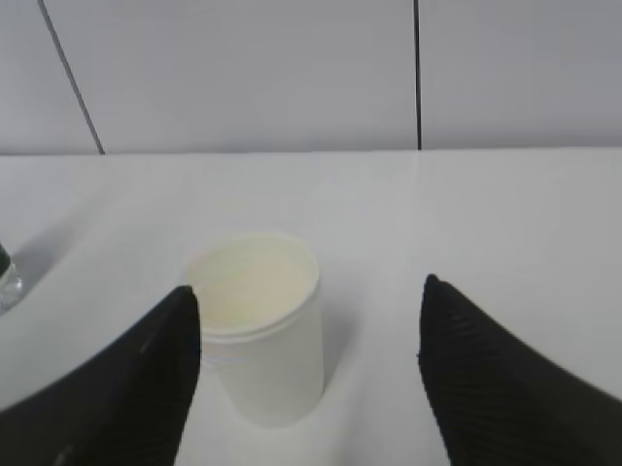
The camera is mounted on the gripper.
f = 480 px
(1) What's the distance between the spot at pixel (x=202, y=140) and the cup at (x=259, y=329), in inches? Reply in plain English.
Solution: The distance of the spot at pixel (x=202, y=140) from the cup at (x=259, y=329) is about 16.2 in.
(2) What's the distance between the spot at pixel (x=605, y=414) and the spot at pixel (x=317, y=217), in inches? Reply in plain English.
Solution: The distance of the spot at pixel (x=605, y=414) from the spot at pixel (x=317, y=217) is about 14.0 in.
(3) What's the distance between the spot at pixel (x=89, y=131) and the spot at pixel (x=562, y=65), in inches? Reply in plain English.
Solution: The distance of the spot at pixel (x=89, y=131) from the spot at pixel (x=562, y=65) is about 21.4 in.
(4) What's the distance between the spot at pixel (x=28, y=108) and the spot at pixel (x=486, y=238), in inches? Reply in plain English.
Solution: The distance of the spot at pixel (x=28, y=108) from the spot at pixel (x=486, y=238) is about 23.0 in.
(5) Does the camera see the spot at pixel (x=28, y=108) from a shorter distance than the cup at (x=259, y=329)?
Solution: No
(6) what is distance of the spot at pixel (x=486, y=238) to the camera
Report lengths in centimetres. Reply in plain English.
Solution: The spot at pixel (x=486, y=238) is at a depth of 36.2 cm.
